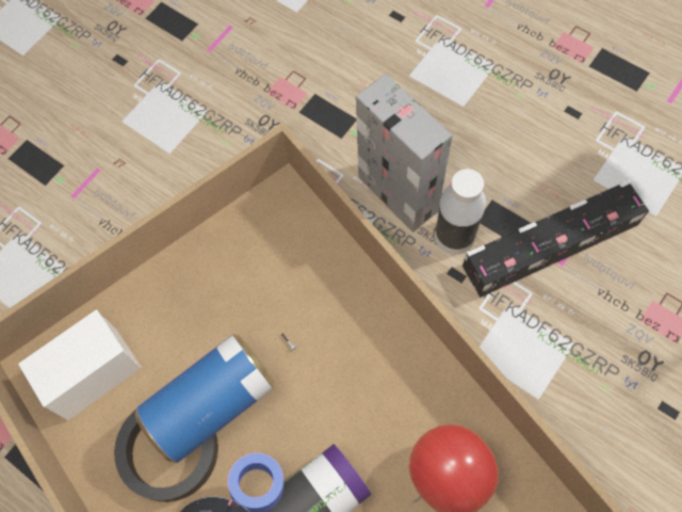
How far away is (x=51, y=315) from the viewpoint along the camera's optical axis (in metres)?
0.813

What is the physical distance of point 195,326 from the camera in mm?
825

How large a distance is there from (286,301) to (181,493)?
0.733ft

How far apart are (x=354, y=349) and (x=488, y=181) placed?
9.83 inches

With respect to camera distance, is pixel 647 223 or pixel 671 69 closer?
pixel 647 223

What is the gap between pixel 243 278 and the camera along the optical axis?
0.843m

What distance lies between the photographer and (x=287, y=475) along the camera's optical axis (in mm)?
763

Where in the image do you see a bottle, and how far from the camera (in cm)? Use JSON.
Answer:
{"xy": [460, 212], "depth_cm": 75.9}

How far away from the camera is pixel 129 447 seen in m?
0.765

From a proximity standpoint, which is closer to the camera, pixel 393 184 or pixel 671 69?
pixel 393 184

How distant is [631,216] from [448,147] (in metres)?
0.229

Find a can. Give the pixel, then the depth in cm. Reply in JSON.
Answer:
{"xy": [204, 399], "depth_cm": 70.3}

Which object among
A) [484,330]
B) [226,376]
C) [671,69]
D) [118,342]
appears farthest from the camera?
[671,69]

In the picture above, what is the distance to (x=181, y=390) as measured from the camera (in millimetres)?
708

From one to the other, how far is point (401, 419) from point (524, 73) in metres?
0.447

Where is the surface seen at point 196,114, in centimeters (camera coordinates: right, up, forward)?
(-17.5, 17.1, 93.0)

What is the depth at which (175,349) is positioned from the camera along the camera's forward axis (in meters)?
0.816

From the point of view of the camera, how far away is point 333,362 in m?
0.804

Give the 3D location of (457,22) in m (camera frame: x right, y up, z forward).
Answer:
(0.146, 0.292, 0.965)
